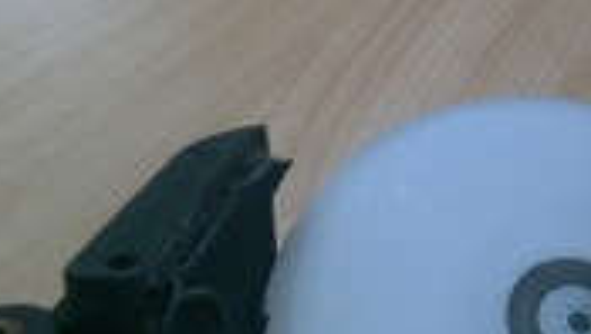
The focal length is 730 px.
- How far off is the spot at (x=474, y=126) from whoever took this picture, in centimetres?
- Approx. 11.0 centimetres
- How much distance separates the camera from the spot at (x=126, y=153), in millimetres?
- Approx. 258 millimetres
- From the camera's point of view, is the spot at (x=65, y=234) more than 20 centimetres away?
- Yes
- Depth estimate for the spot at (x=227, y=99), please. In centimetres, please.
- Approx. 27.4 centimetres
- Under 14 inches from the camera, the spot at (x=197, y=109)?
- Yes
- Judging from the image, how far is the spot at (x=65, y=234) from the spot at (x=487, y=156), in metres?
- Approx. 0.165 metres
